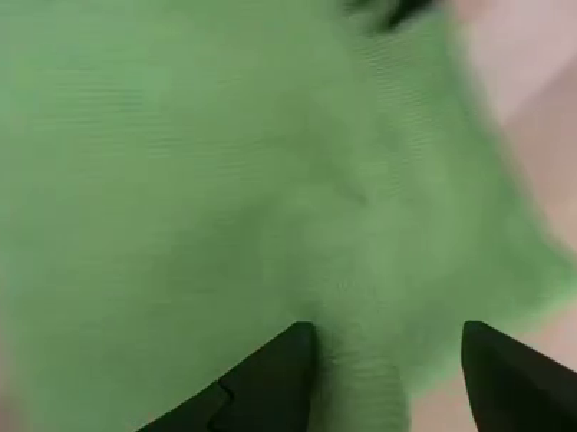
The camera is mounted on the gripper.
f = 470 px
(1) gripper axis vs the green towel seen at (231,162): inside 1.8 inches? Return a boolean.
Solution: false
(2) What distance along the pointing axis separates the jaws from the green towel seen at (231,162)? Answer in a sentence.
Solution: The gripper's remaining advance to be level with the green towel seen at (231,162) is 5.3 centimeters.
